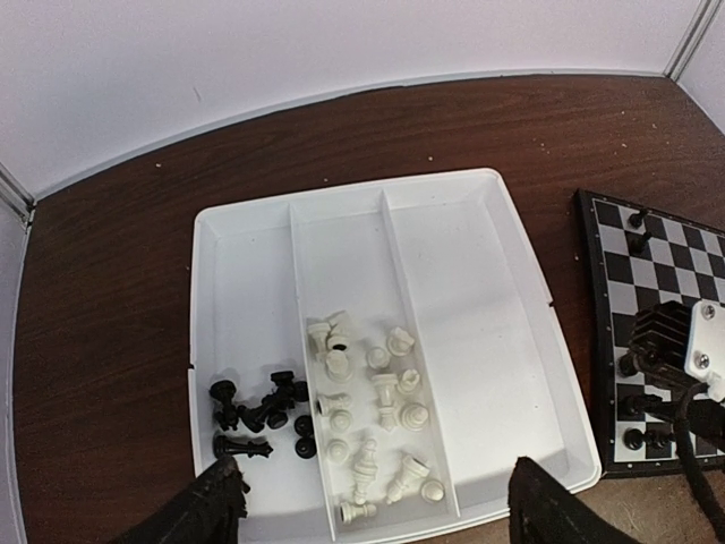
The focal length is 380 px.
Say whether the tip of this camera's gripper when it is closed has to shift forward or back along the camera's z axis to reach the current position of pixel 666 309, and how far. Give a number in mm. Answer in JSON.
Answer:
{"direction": "forward", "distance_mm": 61}

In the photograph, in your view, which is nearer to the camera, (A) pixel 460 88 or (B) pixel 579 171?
(B) pixel 579 171

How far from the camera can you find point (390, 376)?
0.26m

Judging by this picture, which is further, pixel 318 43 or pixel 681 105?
pixel 681 105

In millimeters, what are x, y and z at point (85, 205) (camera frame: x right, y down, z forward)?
(-343, -92, 361)

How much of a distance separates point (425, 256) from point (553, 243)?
130 millimetres

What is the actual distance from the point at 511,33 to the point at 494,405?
0.49 meters

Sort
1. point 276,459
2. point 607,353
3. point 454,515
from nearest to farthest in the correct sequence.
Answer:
point 454,515 → point 276,459 → point 607,353

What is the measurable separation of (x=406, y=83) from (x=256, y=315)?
0.36m

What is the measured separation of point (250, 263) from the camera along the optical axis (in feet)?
1.05

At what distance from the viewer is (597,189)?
1.218 ft

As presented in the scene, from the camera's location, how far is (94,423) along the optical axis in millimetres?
255

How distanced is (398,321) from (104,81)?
420 mm

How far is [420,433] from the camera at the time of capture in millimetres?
258

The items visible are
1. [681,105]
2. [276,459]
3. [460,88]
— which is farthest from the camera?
[681,105]

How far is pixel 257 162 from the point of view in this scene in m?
0.38

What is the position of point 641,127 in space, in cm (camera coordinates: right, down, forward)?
(39.6, -22.9, 43.4)

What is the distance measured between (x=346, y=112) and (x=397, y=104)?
2.46 inches

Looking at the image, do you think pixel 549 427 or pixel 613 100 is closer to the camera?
pixel 549 427

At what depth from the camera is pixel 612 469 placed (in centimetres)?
23.0

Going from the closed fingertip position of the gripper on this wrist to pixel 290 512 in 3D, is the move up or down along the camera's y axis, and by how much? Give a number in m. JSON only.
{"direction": "down", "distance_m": 0.109}

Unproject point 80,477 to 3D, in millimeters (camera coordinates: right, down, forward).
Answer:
(-251, 167, 232)

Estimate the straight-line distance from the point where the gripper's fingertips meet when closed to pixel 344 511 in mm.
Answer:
163

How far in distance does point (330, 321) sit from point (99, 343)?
0.22 metres

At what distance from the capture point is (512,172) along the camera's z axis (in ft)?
1.24

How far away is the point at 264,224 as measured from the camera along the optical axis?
0.33m

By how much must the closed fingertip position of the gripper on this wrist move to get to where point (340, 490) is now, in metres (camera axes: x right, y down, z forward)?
(-0.024, 0.091, 0.145)
